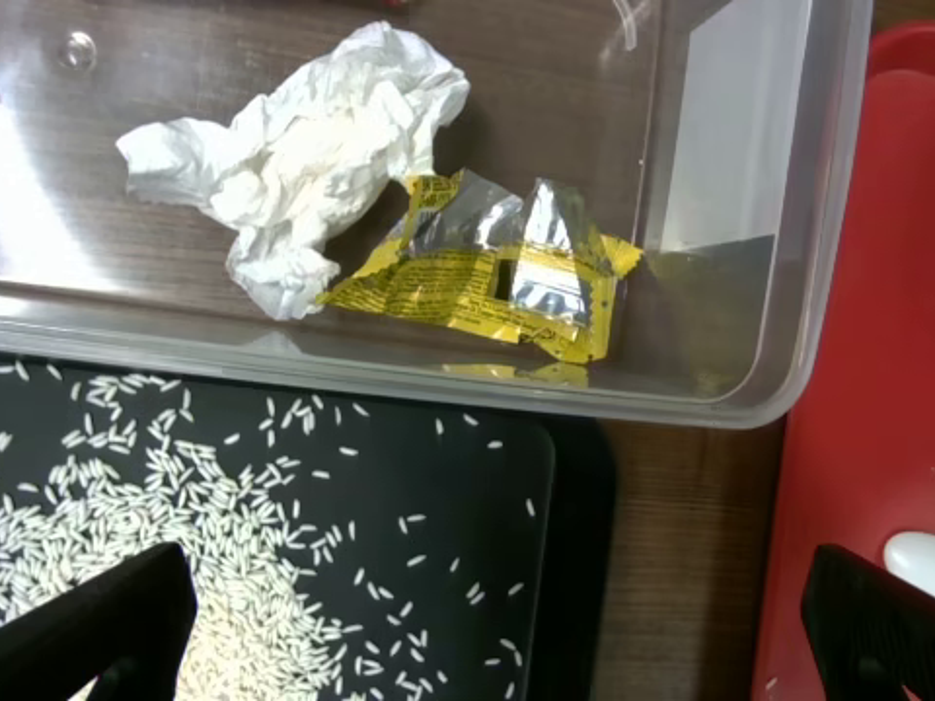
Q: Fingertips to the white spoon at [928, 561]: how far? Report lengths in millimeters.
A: About 259 mm
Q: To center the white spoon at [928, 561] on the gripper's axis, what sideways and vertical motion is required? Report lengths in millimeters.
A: Right: 183 mm; down: 127 mm
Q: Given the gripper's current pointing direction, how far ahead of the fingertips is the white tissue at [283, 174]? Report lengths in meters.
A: About 0.126 m
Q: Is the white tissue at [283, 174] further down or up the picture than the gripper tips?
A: Up
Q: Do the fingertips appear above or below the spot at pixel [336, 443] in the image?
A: Below
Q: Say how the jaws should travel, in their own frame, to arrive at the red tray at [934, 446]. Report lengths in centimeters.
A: Right: 19.1 cm; down: 8.7 cm; forward: 16.0 cm
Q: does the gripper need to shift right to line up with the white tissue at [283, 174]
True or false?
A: False
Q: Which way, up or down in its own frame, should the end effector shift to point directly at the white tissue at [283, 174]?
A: Up
